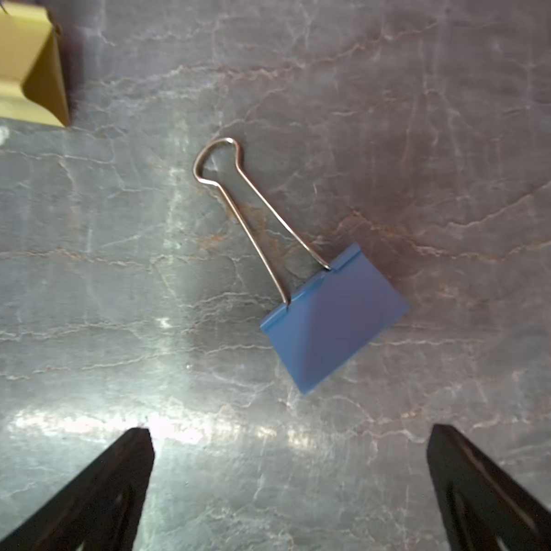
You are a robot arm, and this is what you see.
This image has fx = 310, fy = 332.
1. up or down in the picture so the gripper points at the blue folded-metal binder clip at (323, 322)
Camera frame says up.
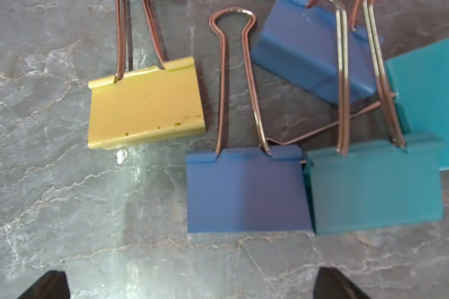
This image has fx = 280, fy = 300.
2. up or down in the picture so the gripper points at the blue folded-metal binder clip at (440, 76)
Camera frame says up.
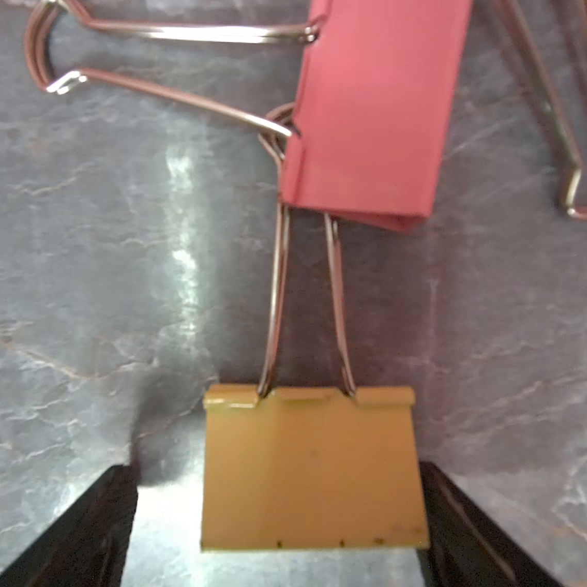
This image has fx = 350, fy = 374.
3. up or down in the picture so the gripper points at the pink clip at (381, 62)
Camera frame says up.
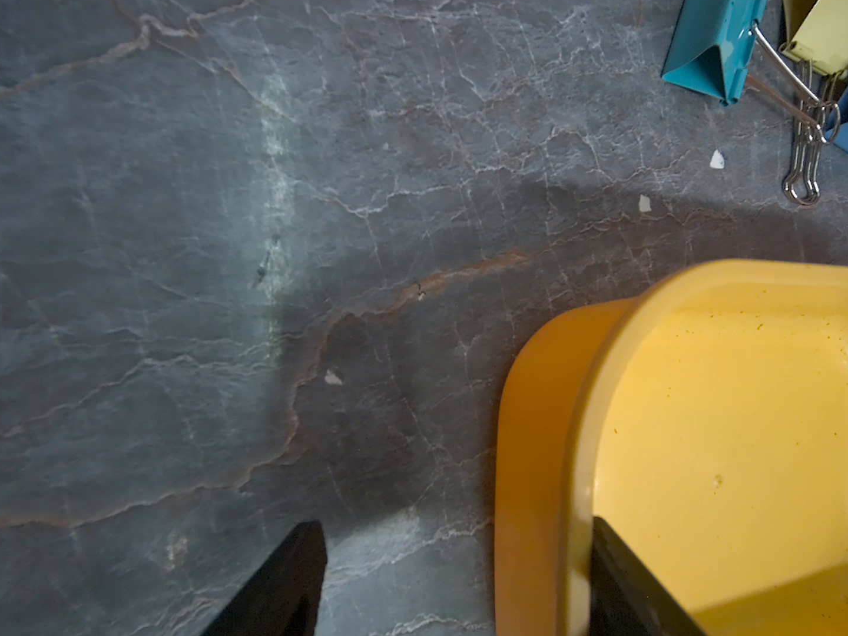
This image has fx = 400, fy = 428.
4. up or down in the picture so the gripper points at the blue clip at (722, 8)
Camera frame says up.
